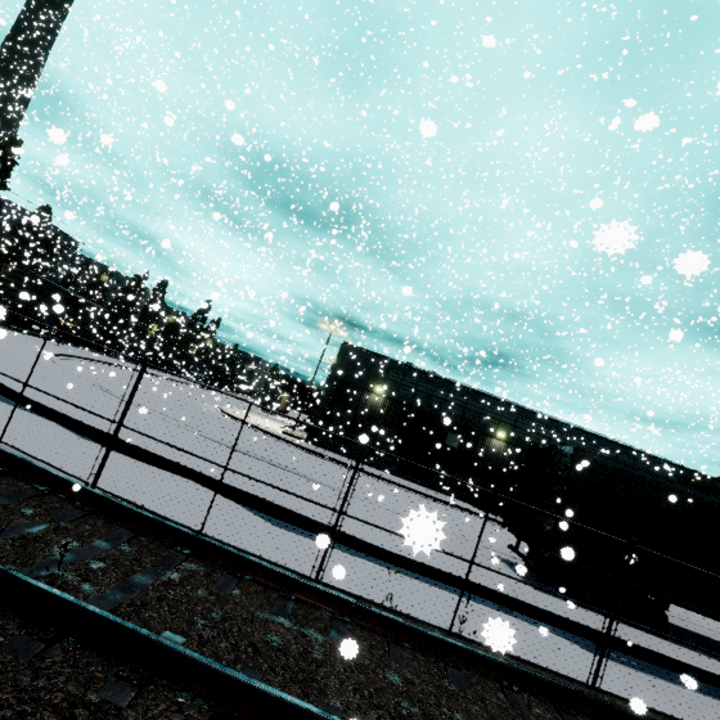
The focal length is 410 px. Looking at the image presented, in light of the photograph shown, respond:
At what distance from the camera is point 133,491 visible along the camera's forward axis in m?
6.68

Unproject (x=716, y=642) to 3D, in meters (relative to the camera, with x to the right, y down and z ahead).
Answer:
(10.47, 8.37, 12.04)

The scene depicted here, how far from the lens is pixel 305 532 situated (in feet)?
30.0

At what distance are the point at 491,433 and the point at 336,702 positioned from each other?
94.7 feet

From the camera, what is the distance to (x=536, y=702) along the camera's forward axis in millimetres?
4427

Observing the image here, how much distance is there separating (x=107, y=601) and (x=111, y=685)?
108 cm

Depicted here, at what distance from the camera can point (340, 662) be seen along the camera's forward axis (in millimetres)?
3790

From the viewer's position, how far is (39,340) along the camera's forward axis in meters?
32.3

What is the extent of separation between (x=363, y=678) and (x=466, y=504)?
26.0 meters

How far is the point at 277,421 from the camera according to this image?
42934 millimetres

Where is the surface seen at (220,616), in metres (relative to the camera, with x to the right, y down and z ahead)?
(-1.36, 2.50, 3.81)

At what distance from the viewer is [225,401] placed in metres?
48.9

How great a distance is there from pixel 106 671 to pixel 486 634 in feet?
8.39

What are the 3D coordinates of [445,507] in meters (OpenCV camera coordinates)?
(4.97, 8.76, 23.87)

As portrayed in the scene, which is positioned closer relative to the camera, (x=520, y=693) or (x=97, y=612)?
(x=97, y=612)

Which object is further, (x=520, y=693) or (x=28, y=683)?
(x=520, y=693)

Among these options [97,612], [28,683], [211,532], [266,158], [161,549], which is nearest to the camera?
[28,683]

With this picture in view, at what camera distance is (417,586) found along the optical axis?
732cm

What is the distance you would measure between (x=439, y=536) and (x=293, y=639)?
3475 mm

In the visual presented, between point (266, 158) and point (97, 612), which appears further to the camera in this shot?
point (266, 158)

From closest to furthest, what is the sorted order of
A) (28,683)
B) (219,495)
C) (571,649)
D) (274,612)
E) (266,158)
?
(28,683)
(274,612)
(571,649)
(219,495)
(266,158)

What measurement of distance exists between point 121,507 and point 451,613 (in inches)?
210

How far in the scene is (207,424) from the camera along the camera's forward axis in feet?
67.0
